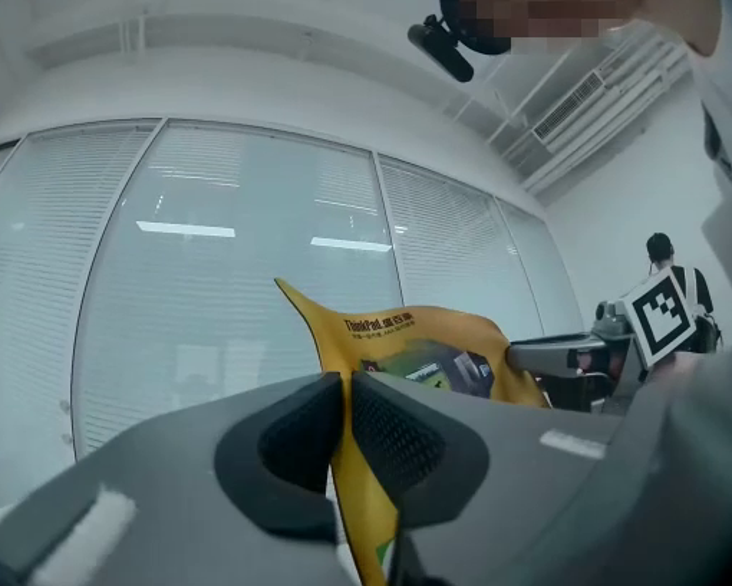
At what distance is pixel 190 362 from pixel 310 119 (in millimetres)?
1221

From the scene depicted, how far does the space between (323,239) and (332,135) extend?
632 mm

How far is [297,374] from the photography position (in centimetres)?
57.9

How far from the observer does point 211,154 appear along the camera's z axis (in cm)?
63.4

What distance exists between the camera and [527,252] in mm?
1451

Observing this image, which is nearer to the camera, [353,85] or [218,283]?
[218,283]

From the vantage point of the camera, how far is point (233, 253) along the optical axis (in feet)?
1.928

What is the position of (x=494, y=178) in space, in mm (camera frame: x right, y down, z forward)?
(1192, -1003, 1667)

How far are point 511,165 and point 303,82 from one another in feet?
8.110

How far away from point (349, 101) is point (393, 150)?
528mm

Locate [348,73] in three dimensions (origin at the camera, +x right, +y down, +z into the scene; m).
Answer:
(-0.118, -1.847, 1.296)

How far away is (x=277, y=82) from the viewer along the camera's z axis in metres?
0.918

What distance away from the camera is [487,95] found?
4.760 feet

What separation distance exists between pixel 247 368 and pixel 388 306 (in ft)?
1.605

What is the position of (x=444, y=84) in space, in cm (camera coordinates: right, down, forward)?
(80.1, -196.0, 147.0)

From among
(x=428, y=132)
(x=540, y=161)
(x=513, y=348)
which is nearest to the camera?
(x=513, y=348)

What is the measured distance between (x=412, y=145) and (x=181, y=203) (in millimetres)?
1356

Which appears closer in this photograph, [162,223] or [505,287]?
[162,223]

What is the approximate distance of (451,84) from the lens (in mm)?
1363

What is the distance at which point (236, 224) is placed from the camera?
61.5cm

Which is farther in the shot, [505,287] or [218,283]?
[505,287]

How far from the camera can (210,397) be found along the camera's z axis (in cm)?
46.0

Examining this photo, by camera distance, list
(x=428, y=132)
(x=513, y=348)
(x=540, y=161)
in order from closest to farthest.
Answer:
1. (x=513, y=348)
2. (x=428, y=132)
3. (x=540, y=161)
